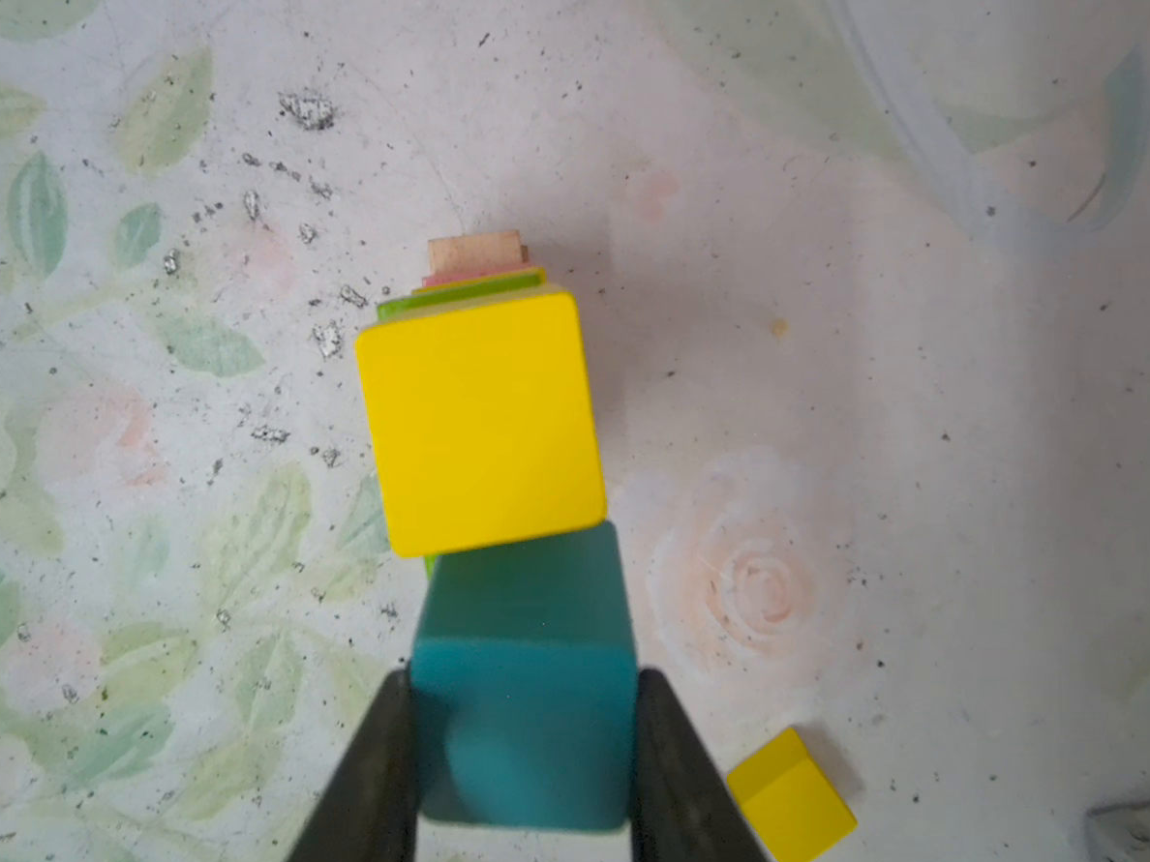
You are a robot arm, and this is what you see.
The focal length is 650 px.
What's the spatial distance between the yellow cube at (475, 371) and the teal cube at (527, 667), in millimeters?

36

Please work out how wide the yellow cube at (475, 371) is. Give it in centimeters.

3

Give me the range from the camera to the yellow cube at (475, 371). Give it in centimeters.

9

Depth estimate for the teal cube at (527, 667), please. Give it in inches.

3

